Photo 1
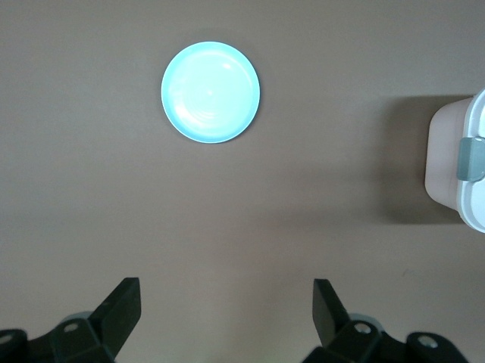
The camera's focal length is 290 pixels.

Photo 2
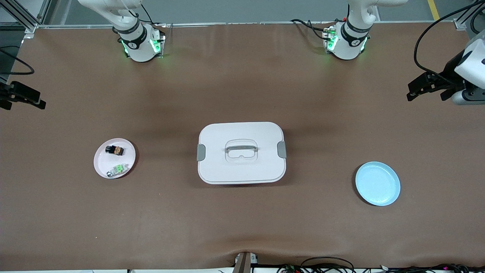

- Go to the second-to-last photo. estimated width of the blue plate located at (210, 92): 186 millimetres.
